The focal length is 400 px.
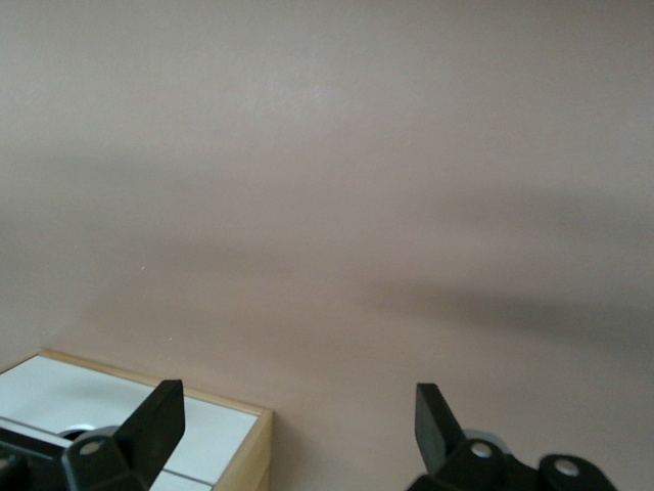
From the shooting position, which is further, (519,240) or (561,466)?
(519,240)

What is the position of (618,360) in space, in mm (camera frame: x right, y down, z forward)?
(260, 102, 352)

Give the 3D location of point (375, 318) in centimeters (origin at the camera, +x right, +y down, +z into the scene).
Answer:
(4.6, 7.2, 40.0)

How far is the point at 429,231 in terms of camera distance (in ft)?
1.200

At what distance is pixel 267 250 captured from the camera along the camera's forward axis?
0.411 metres

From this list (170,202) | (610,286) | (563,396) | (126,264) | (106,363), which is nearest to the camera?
(610,286)

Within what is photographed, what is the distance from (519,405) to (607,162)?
0.238 metres

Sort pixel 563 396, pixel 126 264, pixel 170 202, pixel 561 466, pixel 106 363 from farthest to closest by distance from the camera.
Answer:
1. pixel 106 363
2. pixel 126 264
3. pixel 170 202
4. pixel 563 396
5. pixel 561 466

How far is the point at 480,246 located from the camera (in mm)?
357

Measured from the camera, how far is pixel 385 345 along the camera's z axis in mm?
405

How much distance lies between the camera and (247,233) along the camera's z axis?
1.352ft

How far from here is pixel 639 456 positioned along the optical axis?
1.209 ft

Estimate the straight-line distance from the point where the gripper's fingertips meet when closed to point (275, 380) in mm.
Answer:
304

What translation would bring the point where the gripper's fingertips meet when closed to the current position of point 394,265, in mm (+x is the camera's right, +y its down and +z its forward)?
(74, -42, 218)

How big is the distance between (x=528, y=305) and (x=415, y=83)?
223 mm

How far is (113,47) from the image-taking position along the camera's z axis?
0.399 m

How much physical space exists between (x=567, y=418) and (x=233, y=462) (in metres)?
0.328

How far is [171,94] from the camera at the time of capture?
1.298 feet

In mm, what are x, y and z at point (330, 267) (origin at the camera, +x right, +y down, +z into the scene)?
(1, 20, 399)

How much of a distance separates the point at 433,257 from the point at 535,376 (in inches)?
5.96

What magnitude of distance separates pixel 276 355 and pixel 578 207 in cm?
32.9

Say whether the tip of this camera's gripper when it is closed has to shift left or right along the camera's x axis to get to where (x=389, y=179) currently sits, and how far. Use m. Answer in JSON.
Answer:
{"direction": "right", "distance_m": 0.066}

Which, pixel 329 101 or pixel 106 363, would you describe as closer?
pixel 329 101

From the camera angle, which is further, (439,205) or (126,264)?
(126,264)

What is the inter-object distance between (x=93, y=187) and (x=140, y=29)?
0.179 m

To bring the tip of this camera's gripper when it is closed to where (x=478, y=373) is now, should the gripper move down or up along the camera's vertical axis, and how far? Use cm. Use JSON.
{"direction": "down", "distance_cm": 6.5}

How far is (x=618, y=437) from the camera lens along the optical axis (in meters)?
0.369
